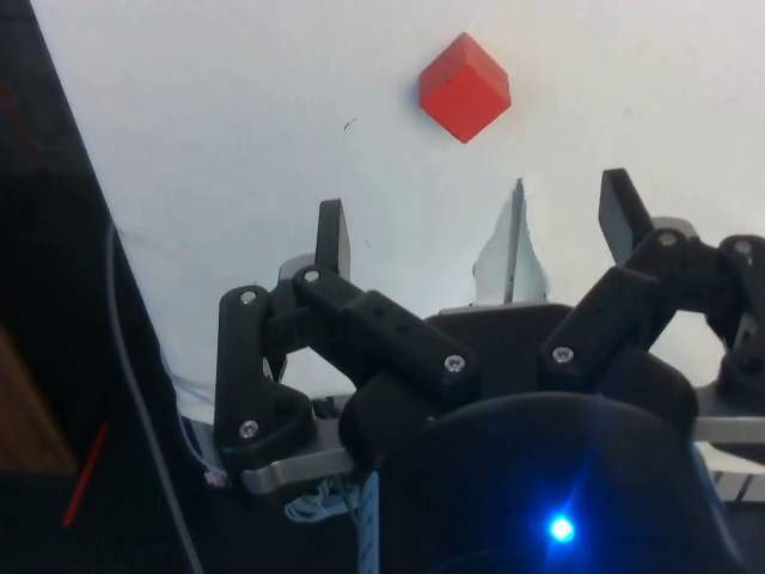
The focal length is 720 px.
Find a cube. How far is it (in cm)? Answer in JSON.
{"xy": [464, 85], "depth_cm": 52.5}
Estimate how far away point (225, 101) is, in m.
0.61
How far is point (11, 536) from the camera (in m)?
1.01
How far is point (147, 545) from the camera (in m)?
0.99
